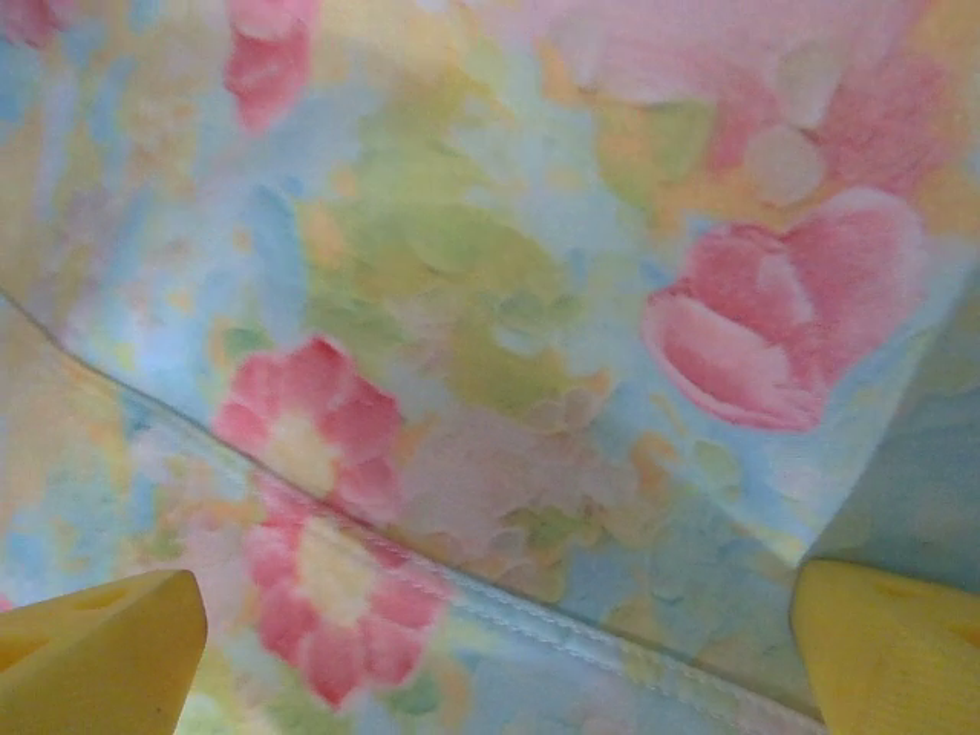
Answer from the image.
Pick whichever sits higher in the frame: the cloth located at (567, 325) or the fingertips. The cloth located at (567, 325).
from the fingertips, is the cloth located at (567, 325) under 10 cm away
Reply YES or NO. YES.
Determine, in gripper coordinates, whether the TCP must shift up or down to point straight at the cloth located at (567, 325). Up.
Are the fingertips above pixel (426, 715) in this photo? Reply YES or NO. YES.
